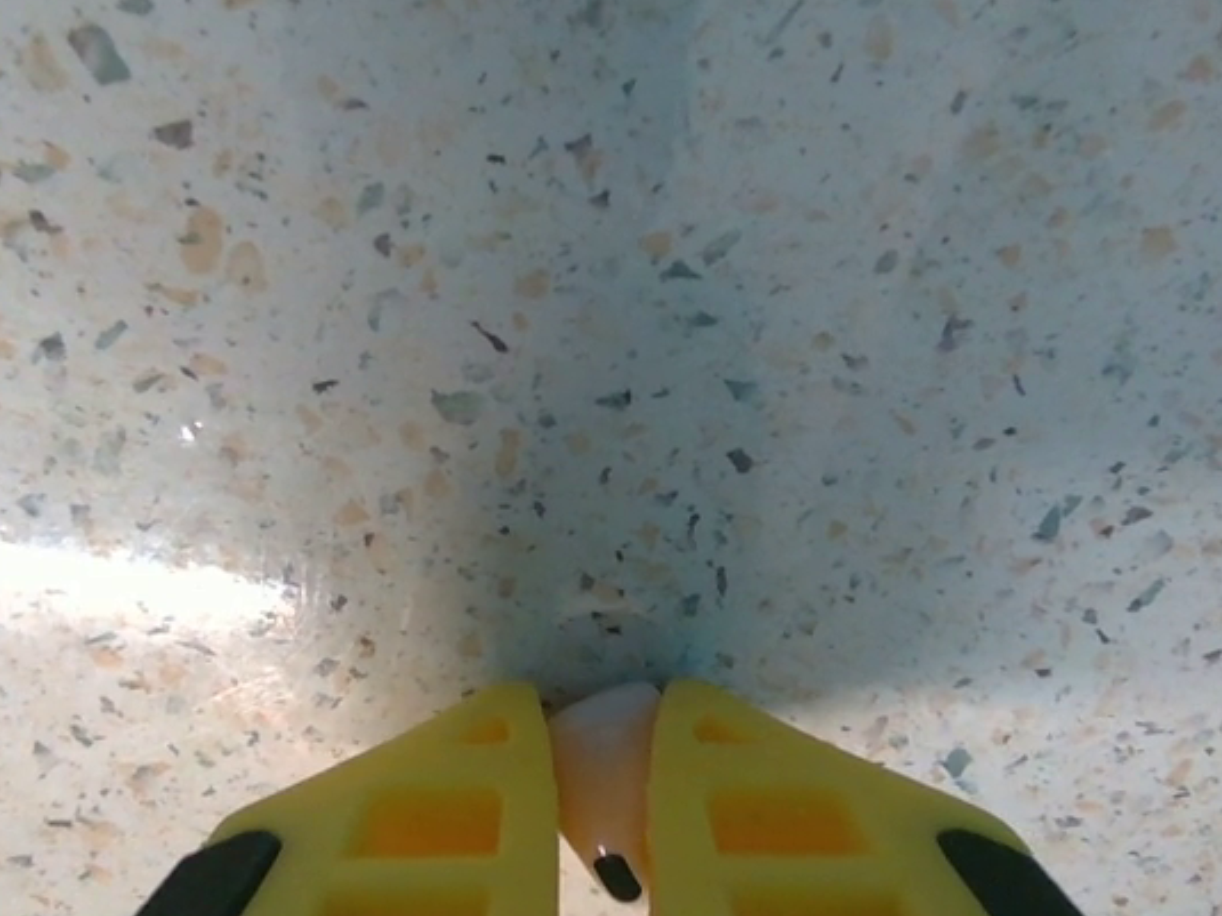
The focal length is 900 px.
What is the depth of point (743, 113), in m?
0.07
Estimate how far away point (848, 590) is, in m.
0.09
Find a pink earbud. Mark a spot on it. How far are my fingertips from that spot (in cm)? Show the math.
Where the fingertips would meet: pixel (603, 734), depth ≈ 9.3 cm
Pink earbud: pixel (604, 777), depth ≈ 8.9 cm
Forward = object depth - fingertip depth = 8.9 - 9.3 = -0.4 cm
Right of the fingertips ≈ 0.0 cm
Down from the fingertips ≈ 0.3 cm
Straight-line distance = √(forward² + right² + down²) = √((-0.4)² + 0.0² + 0.3²) = 0.5 cm
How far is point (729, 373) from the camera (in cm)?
8.3
